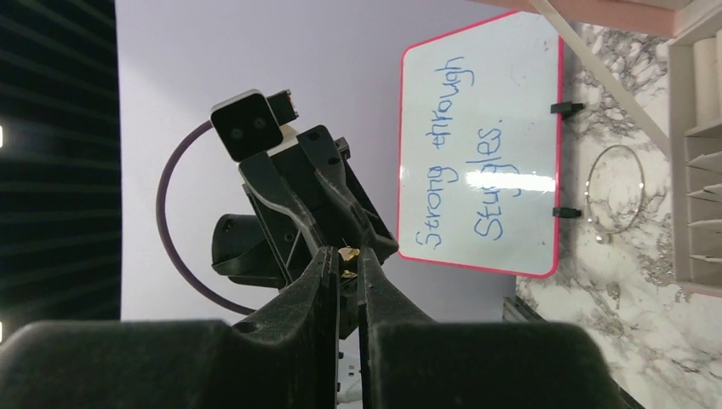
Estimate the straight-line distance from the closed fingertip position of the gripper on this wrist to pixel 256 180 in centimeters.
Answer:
10.8

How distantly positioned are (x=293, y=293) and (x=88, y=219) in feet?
10.967

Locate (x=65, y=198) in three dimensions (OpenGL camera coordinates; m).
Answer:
(-2.096, 0.055, -2.575)

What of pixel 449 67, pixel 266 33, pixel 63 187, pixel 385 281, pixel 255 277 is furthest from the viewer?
pixel 63 187

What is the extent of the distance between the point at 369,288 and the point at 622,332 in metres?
0.453

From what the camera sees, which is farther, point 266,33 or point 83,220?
point 83,220

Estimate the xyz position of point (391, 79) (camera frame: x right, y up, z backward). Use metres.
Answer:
(0.062, 0.282, -0.820)

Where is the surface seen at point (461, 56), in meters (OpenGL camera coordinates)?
(0.172, 0.263, -0.646)

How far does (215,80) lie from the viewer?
0.850 metres

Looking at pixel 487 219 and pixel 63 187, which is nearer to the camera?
pixel 487 219

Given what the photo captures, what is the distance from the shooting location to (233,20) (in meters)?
0.837

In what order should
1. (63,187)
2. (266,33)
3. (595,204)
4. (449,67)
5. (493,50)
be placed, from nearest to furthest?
(595,204), (493,50), (449,67), (266,33), (63,187)

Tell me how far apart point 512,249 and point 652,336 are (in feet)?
0.737

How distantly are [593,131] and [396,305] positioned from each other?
52.0 cm

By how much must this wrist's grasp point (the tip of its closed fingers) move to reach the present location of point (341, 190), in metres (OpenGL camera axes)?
(-0.006, 0.027, -0.038)

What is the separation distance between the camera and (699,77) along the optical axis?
0.784ft

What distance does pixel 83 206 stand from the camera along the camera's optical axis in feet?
8.847

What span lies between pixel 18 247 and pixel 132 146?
2226mm

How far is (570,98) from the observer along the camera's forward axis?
1.816 ft

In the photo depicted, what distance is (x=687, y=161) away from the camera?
0.788 feet

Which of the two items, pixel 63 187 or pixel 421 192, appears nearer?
pixel 421 192

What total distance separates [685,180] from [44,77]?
3282 millimetres

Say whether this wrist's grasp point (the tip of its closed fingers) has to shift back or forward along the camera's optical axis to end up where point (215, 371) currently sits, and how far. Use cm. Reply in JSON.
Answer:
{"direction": "back", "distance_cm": 11.4}

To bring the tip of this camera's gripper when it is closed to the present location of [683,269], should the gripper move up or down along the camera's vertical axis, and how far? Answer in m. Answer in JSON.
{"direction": "down", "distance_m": 0.022}

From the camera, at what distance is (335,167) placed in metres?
0.220

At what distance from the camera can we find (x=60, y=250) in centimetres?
256.0

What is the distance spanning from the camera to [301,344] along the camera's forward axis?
2.37 inches
